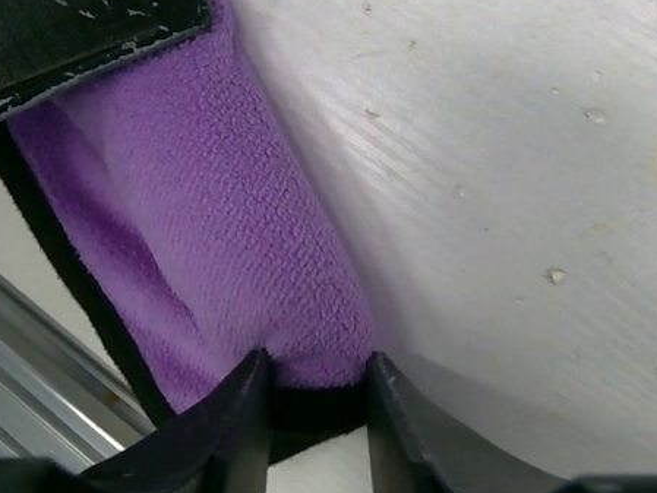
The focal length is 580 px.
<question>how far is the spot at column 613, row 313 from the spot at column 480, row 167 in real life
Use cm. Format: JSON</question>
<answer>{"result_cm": 4.5}</answer>
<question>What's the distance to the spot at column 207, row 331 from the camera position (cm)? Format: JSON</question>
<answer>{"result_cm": 14.8}</answer>
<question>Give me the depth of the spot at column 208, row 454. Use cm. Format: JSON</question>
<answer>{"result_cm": 7.9}</answer>
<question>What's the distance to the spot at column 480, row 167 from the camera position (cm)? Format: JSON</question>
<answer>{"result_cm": 13.5}</answer>
